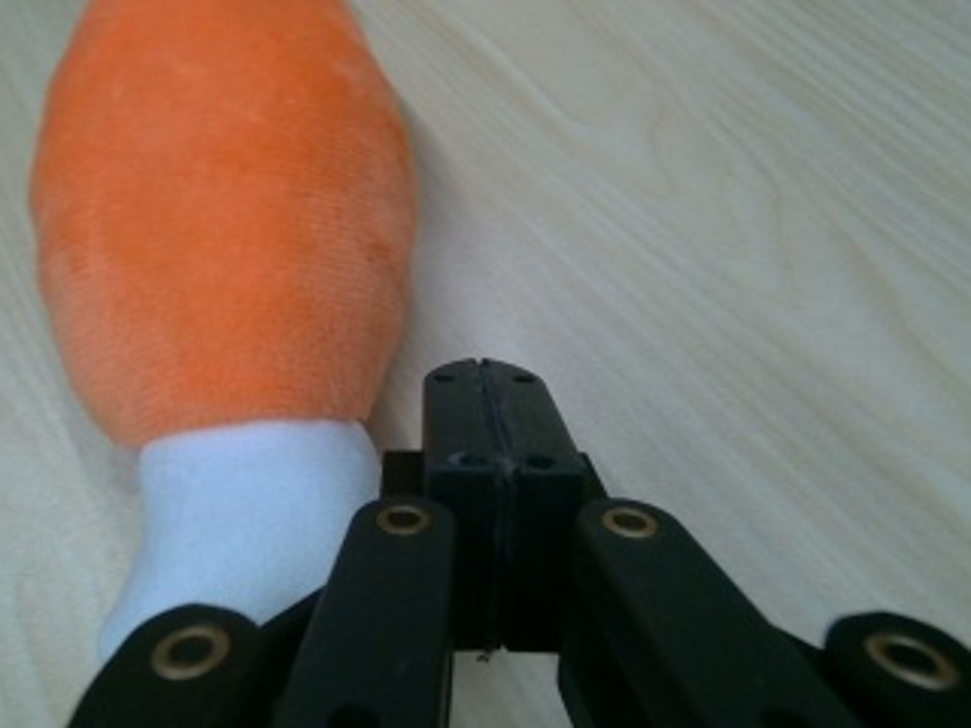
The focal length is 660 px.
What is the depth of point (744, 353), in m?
0.143
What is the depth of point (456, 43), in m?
0.190
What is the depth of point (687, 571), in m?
0.062
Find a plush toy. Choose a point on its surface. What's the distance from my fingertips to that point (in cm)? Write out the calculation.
Where the fingertips would meet: at (463, 402), depth ≈ 11.2 cm
Plush toy: at (223, 198), depth ≈ 10.8 cm
Forward = object depth - fingertip depth = 10.8 - 11.2 = -0.4 cm
Right of the fingertips ≈ -4.0 cm
Down from the fingertips ≈ -3.3 cm
Distance = √(forward² + right² + down²) = √((-0.4)² + (-4.0)² + (-3.3)²) = 5.2 cm
